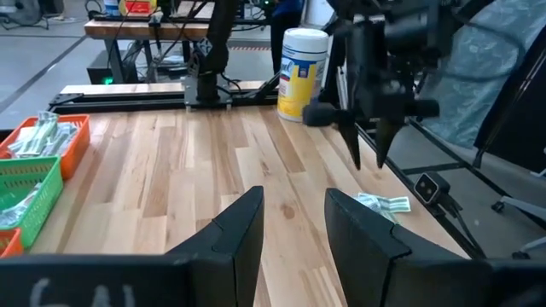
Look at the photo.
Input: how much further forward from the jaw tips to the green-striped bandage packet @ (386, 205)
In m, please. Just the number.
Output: 0.339
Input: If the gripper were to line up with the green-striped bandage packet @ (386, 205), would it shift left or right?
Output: right
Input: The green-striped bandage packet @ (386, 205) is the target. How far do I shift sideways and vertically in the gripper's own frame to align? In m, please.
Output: right 0.188, then down 0.198
